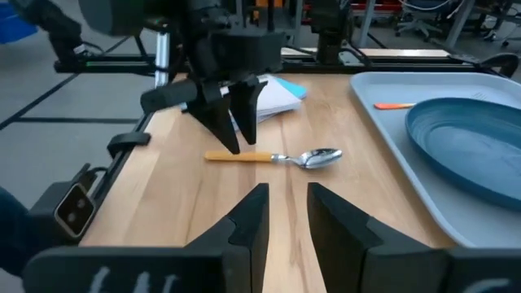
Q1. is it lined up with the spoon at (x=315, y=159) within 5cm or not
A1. no

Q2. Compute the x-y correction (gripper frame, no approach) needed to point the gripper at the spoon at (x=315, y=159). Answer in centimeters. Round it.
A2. In the gripper frame, pointing the fingers straight at the spoon at (x=315, y=159) calls for a shift of 6cm to the right and 8cm down.

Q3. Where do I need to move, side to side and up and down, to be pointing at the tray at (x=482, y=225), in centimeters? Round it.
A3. The offset is 23cm to the right and 12cm down.

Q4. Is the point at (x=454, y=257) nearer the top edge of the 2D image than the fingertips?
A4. No.

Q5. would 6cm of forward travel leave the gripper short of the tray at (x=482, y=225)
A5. yes

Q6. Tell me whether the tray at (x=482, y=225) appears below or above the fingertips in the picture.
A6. In the picture, the tray at (x=482, y=225) is below the fingertips.

